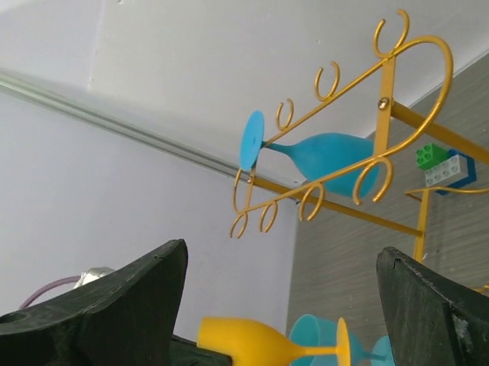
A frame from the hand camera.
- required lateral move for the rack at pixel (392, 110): Right
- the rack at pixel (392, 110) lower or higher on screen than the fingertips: Higher
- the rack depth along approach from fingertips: 12.9 centimeters
